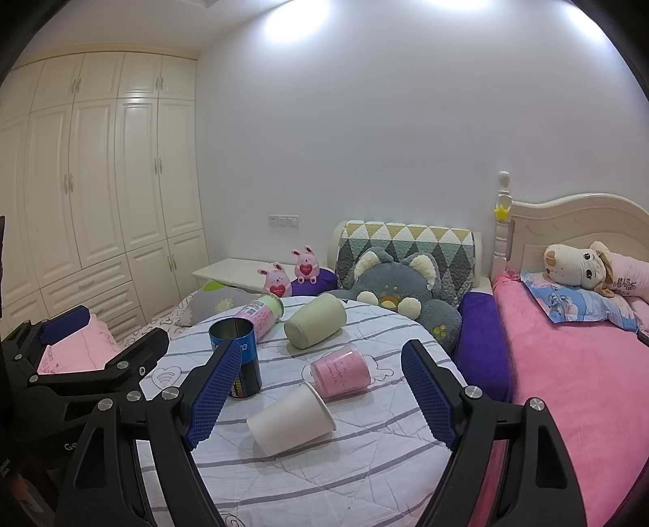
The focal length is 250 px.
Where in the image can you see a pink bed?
(576, 385)

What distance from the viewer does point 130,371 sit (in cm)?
8.8

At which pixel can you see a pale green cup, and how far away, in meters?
(316, 326), 0.425 meters

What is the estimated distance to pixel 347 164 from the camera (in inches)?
47.89

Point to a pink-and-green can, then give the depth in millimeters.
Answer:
(261, 316), 454 millimeters

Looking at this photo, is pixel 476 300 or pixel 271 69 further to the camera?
pixel 271 69

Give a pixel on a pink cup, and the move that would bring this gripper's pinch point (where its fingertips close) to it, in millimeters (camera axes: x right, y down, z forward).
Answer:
(340, 371), offset (25, 84, 177)

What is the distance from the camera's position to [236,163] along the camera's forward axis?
1574mm

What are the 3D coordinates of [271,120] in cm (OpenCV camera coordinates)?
(-30.9, -98.4, 132.6)

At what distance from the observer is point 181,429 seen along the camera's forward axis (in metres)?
0.063

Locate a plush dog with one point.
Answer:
[584,263]

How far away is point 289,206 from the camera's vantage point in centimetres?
148.5

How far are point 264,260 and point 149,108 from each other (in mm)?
1579

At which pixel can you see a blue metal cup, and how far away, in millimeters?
(249, 353), 308 millimeters

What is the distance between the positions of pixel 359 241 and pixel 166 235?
4.962 ft

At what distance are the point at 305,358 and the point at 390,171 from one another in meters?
1.036

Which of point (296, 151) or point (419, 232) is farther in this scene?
point (296, 151)

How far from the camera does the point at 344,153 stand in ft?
3.934

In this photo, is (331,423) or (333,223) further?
(333,223)

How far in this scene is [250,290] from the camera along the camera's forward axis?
4.427 ft

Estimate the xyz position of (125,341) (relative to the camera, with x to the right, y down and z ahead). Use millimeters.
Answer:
(-1154, 378, 1116)

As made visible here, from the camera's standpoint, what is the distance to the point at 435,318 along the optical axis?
805 mm

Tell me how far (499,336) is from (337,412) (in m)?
0.598
